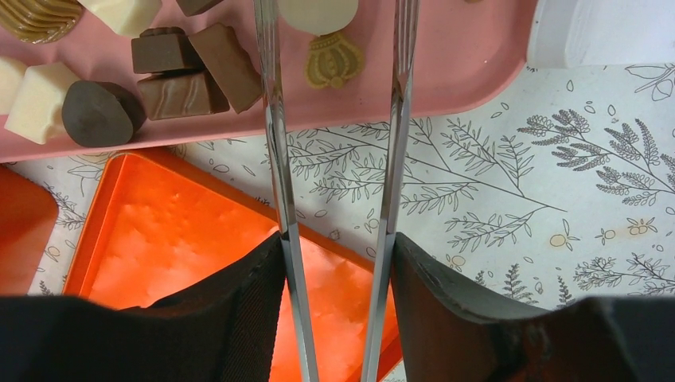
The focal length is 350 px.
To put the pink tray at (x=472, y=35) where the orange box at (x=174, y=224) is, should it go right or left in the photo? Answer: left
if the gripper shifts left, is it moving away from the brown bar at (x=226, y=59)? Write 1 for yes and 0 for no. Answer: 0
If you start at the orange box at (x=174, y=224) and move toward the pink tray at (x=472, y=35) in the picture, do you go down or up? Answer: up
